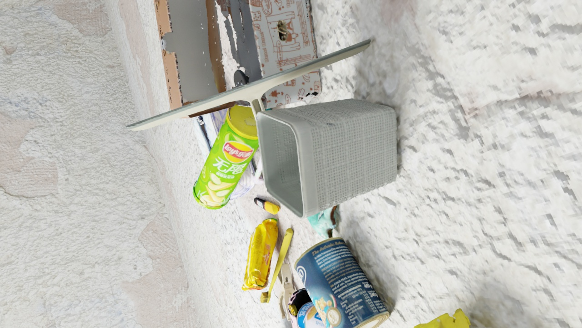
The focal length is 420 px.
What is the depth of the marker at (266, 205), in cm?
79.5
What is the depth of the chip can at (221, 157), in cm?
70.7
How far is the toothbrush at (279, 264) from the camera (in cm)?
76.2
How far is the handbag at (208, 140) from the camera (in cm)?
86.1
